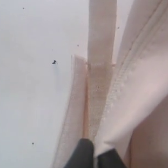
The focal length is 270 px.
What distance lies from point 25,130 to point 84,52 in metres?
0.081

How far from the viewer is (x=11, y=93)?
218 mm

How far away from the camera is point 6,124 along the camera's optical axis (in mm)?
220

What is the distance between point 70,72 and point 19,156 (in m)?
0.082

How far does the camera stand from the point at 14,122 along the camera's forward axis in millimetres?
220

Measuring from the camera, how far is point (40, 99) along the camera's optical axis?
0.715 feet

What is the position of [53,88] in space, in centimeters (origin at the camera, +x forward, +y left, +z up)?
(21.7, 2.4, -0.4)

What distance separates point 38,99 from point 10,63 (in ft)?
0.117

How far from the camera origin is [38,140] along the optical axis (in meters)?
0.221

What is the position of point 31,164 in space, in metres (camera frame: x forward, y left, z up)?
(0.224, 0.044, -0.067)

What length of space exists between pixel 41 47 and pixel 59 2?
0.122 ft

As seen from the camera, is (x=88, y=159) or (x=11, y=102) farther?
(x=11, y=102)

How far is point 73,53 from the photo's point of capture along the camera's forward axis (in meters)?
0.214

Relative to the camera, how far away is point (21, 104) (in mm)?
218

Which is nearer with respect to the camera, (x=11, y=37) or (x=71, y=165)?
(x=71, y=165)

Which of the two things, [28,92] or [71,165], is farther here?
[28,92]

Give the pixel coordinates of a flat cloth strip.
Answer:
[101, 25]

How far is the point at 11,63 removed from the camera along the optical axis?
0.705 feet
